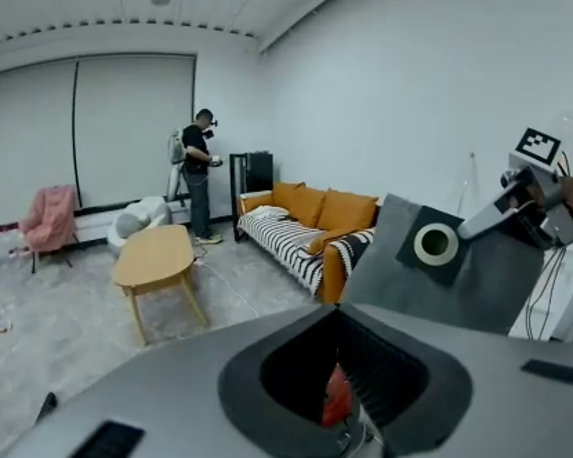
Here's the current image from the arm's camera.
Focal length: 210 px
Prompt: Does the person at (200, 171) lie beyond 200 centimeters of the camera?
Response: yes

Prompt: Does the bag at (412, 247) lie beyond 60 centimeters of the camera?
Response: no

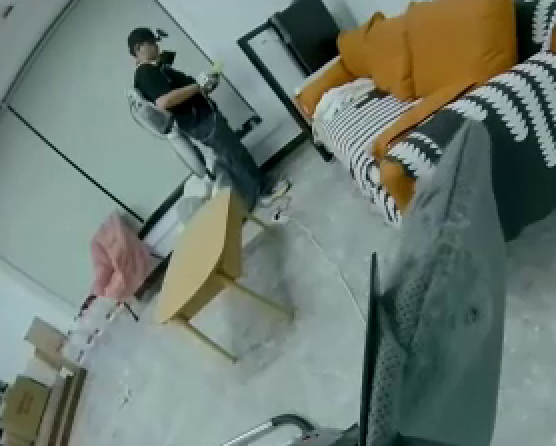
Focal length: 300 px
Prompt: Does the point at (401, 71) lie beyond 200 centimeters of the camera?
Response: no

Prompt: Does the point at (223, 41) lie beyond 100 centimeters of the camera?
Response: yes

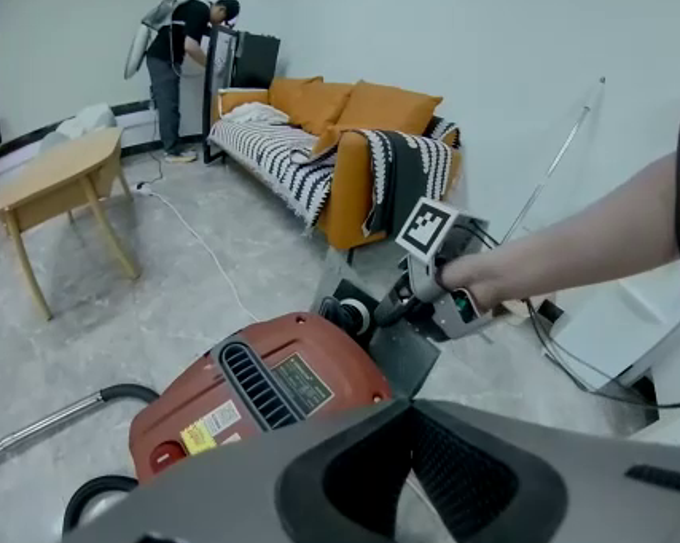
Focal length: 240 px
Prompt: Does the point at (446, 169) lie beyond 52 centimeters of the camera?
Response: yes

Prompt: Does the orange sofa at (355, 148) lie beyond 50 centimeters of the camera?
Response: yes

